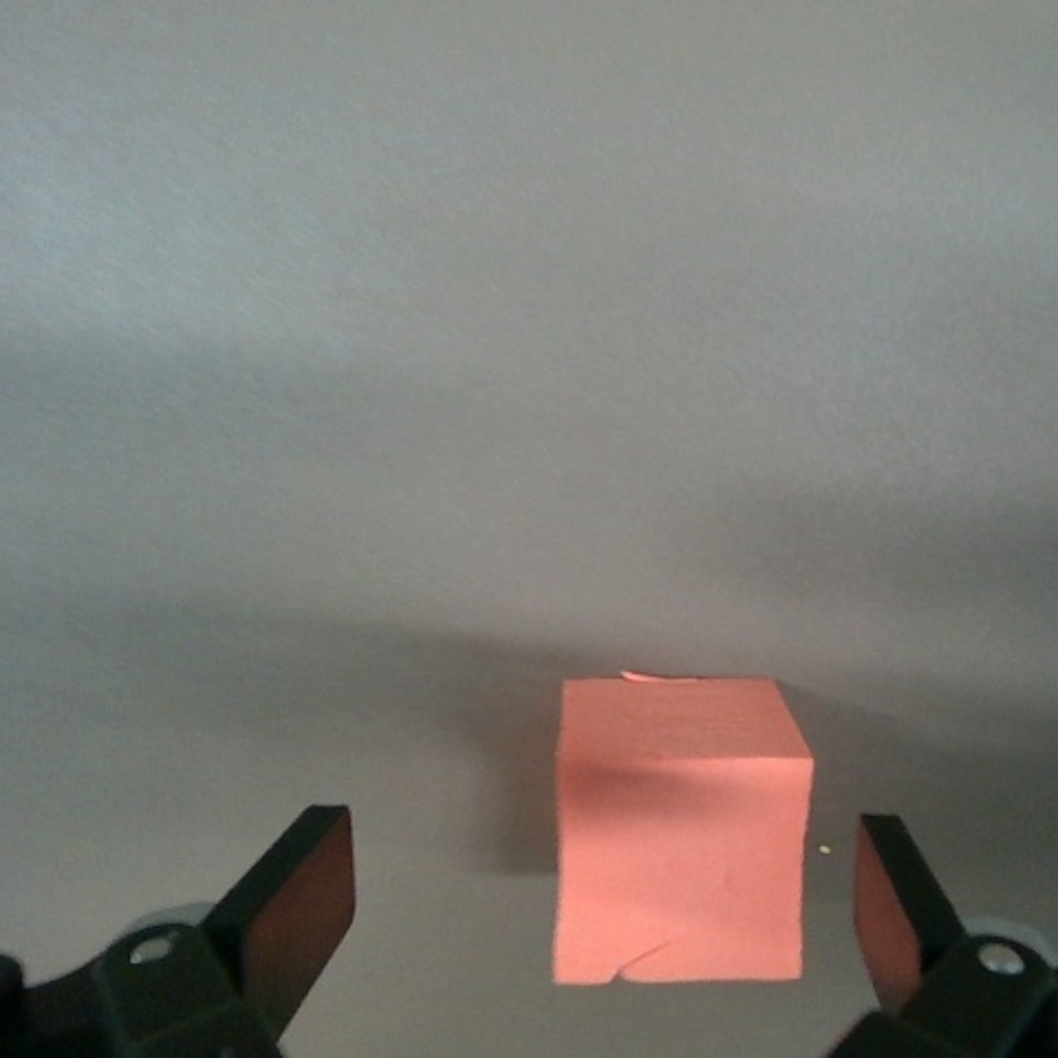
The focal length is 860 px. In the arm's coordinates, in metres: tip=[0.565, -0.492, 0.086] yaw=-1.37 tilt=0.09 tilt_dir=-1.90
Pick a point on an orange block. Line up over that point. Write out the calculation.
Orange block: pixel (684, 772)
Going straight down, the gripper lands at: (603, 793)
Offset right in the picture ≈ 0.018 m
Offset up in the picture ≈ 0.004 m
Picture right, in the arm's axes = (cos(yaw), sin(yaw)) = (cos(-1.37), sin(-1.37)) = (0.199, -0.980)
Picture up, in the arm's axes = (-sin(yaw), cos(yaw)) = (0.980, 0.199)
Move = offset right × picture right + offset up × picture up = 0.018 × (0.199, -0.980) + 0.004 × (0.980, 0.199) = (0.008, -0.017) m
Goal = tip + move = (0.565, -0.492) + (0.008, -0.017) = (0.573, -0.509) m
Length of the move = √(0.008² + (-0.017)²) = 0.019 m
Lined up to begin with (within 0.02 m)? 0.019 < 0.02, so yes
